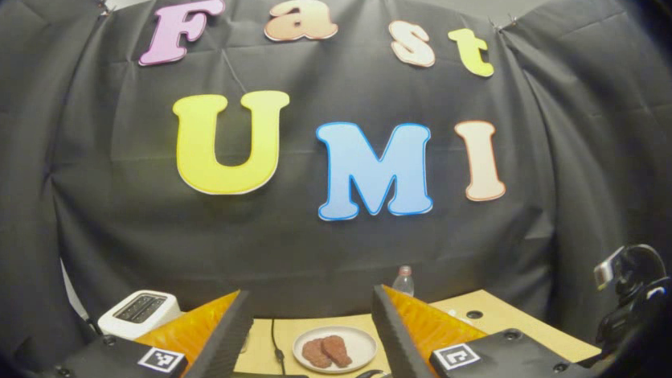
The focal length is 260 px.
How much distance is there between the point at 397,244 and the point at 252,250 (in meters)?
0.41

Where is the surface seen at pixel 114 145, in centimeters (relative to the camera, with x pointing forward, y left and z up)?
(54.8, 66.1, 14.4)

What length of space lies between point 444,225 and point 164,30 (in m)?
1.25

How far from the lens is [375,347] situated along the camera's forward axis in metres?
0.52

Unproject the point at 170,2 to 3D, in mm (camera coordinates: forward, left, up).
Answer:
(625, 667, 905)

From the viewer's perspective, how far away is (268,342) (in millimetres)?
553

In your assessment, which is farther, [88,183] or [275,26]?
[275,26]

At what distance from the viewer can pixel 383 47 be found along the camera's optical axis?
2.467ft

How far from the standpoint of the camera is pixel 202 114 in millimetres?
626

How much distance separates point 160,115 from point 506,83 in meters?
1.35

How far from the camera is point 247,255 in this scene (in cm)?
65.4

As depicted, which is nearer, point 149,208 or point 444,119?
point 149,208

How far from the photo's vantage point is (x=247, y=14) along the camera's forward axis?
0.69 meters

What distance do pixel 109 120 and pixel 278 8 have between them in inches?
29.63

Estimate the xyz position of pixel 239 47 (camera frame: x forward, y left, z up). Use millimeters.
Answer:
(670, 297, 519)

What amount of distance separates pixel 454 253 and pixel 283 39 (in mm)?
973

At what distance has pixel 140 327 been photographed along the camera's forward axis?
304 millimetres

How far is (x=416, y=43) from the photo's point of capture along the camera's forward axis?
79.2 cm

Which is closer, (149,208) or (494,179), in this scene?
(149,208)

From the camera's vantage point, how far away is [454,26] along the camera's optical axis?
845mm

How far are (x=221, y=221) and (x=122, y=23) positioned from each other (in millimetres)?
1047
